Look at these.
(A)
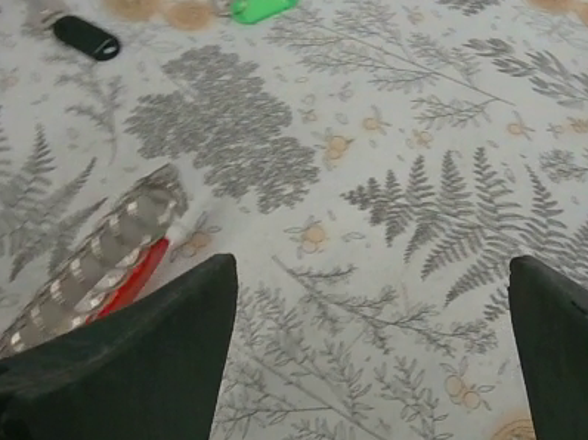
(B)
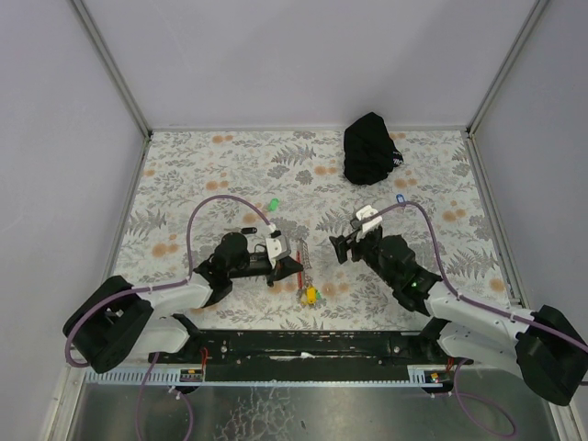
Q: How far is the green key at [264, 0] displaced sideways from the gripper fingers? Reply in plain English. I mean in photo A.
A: Roughly 7 centimeters left for the green key at [264, 0].
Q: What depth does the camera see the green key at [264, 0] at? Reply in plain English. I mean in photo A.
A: Close to 38 centimeters.
